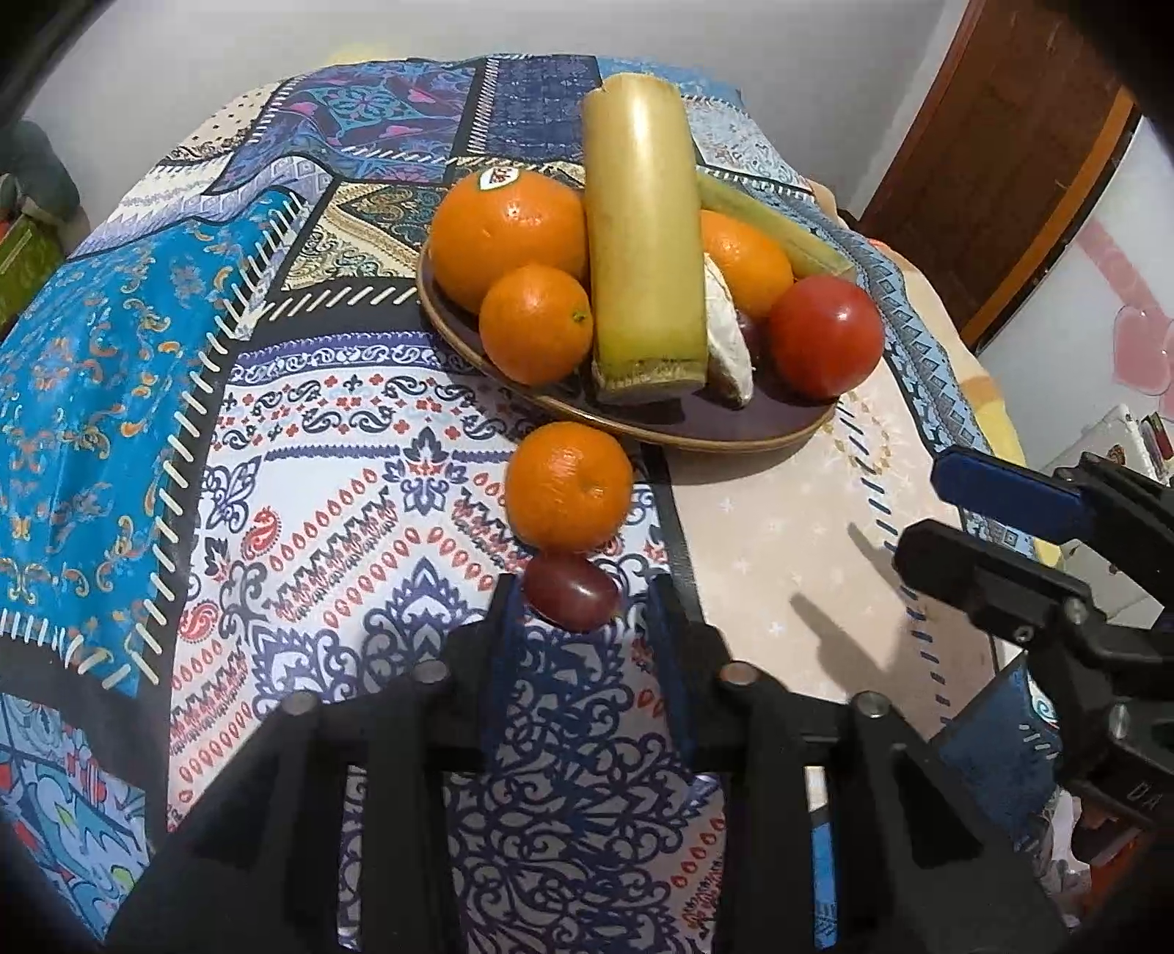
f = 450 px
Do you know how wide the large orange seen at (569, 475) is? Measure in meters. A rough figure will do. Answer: Somewhere near 0.03 meters.
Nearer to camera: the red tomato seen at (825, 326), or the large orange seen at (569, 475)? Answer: The large orange is closer.
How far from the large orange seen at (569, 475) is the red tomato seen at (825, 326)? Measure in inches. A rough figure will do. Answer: Around 4 inches.
